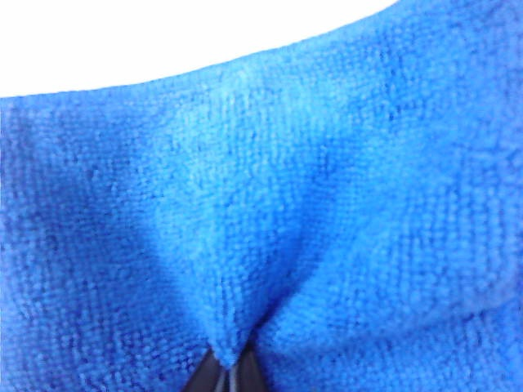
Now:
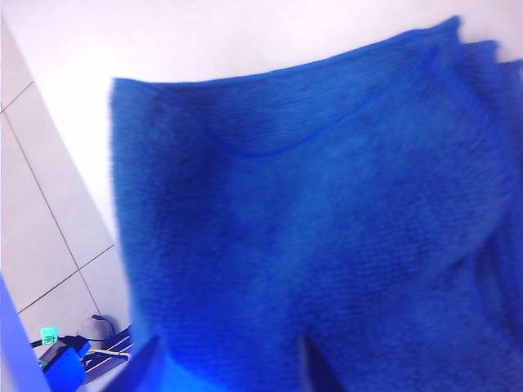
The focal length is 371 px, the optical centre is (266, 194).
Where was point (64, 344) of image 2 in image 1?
out of view
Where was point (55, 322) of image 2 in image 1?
out of view
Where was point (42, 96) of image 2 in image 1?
out of view
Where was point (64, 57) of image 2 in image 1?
out of view
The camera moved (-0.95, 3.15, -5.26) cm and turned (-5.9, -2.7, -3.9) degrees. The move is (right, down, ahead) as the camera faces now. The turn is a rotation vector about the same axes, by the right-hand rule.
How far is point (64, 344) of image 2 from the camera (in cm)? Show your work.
Match in image 1: out of view, so can't triangulate
Depth by eye ≈ 34.7 cm
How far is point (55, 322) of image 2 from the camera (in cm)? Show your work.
Match in image 1: out of view, so can't triangulate
Depth by eye ≈ 115.5 cm
